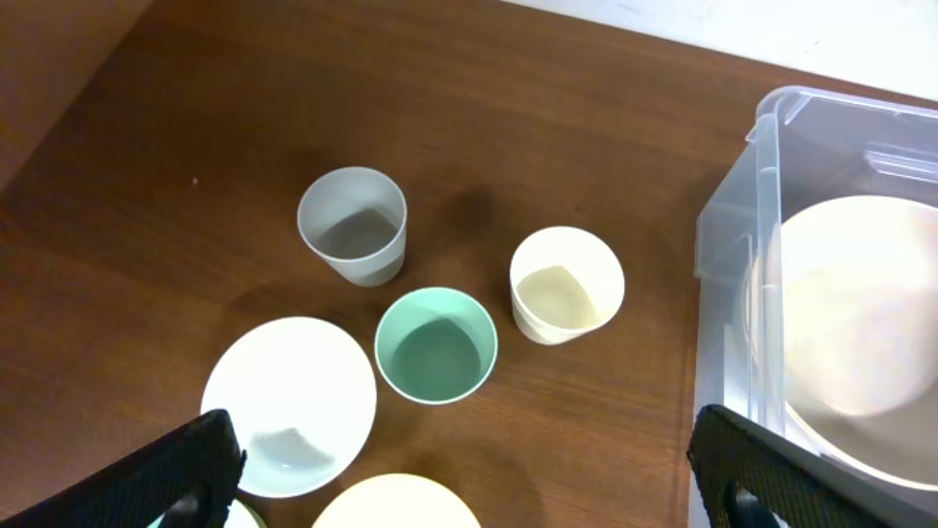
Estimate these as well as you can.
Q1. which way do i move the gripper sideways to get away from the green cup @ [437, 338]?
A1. right

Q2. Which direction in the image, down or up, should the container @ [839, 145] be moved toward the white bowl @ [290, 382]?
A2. down

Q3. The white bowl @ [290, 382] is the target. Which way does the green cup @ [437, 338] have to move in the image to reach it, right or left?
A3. left

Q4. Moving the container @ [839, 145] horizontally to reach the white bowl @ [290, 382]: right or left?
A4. left

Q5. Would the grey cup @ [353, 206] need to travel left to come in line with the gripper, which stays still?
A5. No

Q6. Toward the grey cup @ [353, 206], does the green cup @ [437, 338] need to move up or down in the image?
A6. up

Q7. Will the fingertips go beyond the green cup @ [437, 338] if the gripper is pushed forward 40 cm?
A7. Yes

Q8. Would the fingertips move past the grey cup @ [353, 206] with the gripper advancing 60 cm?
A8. Yes

